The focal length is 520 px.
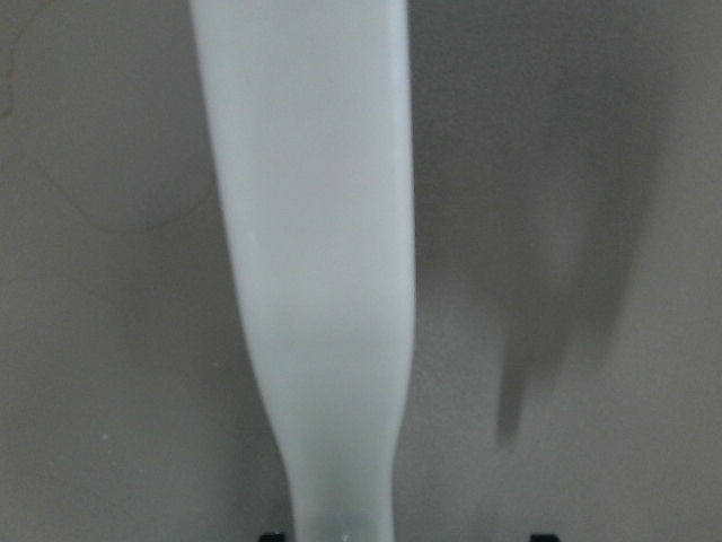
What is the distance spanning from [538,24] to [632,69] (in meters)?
0.030

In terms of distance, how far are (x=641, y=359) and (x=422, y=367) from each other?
7.2 cm

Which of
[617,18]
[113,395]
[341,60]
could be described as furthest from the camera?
[113,395]

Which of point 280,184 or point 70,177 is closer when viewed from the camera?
point 280,184

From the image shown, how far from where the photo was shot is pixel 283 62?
9.5 centimetres

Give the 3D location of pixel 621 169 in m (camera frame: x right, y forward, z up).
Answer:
(0.076, 0.153, 0.029)

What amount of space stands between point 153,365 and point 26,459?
6.1 centimetres

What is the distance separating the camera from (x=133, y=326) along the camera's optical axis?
167mm

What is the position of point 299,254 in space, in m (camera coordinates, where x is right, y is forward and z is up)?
(-0.013, 0.105, 0.003)

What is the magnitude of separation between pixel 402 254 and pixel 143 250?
9.1cm

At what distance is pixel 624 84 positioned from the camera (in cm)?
14.6

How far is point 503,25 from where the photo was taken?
14.1 centimetres

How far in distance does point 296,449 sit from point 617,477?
13.1 cm

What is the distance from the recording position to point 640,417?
0.178m

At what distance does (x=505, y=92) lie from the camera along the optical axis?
146mm

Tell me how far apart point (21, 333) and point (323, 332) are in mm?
117

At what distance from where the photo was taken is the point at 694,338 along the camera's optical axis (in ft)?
0.554

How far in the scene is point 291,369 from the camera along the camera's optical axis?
0.364 feet

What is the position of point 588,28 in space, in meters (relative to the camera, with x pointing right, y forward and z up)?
(0.061, 0.141, 0.065)

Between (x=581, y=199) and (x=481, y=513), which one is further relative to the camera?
(x=481, y=513)

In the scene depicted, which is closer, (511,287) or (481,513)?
(511,287)

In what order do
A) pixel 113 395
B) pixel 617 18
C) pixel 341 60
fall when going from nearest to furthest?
pixel 341 60 → pixel 617 18 → pixel 113 395

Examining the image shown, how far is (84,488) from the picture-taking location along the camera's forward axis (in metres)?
0.186
